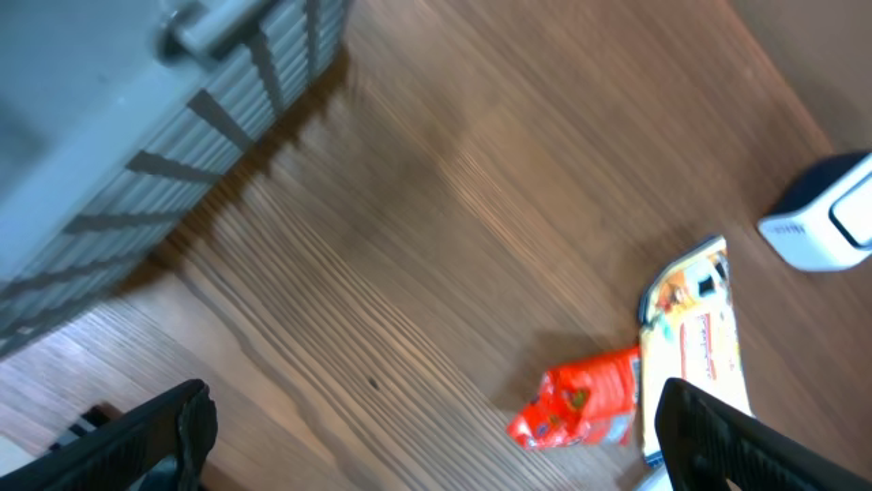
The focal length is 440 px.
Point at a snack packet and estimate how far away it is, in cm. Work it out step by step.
Location: (688, 336)
Opposite edges: (641, 357), (737, 343)
Span in the image = √((737 − 641)² + (357 − 343)²) = 97 px
True span ≈ 10.5 cm
Distance = focal length × true span / span in the image = 440 × 10.5 / 97 = 47.6 cm
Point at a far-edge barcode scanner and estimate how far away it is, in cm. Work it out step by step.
Location: (815, 227)
Opposite edges: (814, 165), (814, 270)
Span in the image = 270 − 165 = 105 px
True span ≈ 12.0 cm
Distance = focal length × true span / span in the image = 440 × 12.0 / 105 = 50.3 cm
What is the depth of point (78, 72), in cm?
34.3
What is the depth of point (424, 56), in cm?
42.4
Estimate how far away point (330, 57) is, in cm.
38.0
